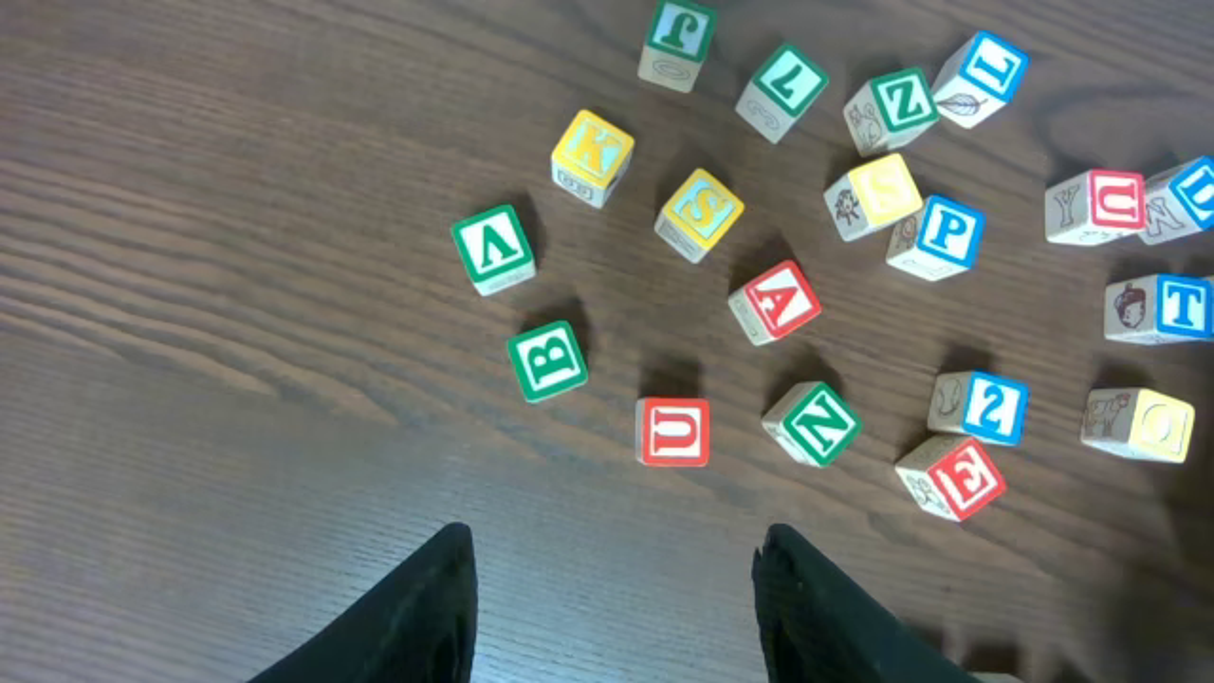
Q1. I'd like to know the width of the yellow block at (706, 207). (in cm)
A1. 3.0 cm wide.

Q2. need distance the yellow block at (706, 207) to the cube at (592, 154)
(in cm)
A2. Roughly 5.9 cm in a straight line.

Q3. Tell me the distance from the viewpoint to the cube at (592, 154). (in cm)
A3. Looks like 29.1 cm.

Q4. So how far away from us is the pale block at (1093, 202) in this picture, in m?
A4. The camera is 0.309 m from the pale block at (1093, 202).

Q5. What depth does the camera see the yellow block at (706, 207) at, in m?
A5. It's roughly 0.293 m from the lens.

